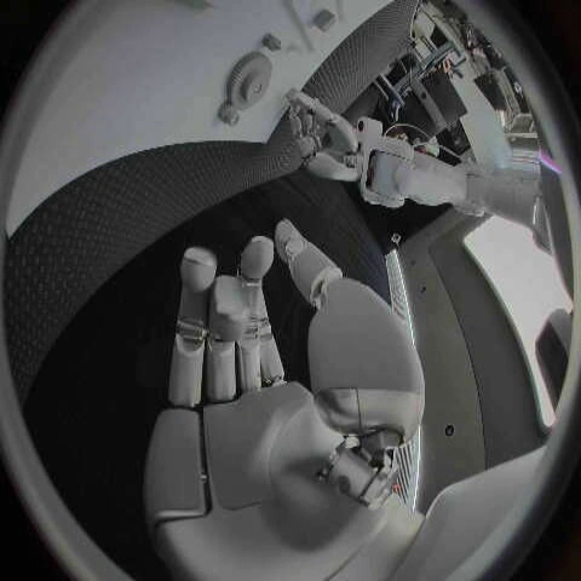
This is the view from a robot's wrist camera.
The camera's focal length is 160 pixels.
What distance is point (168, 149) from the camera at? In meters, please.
0.126 meters.
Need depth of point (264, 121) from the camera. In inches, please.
8.8 inches.
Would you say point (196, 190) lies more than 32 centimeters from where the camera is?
No.
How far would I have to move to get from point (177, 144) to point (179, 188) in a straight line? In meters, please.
0.064 meters.
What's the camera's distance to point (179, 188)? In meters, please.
0.187 meters.
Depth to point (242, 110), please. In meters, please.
0.165 meters.
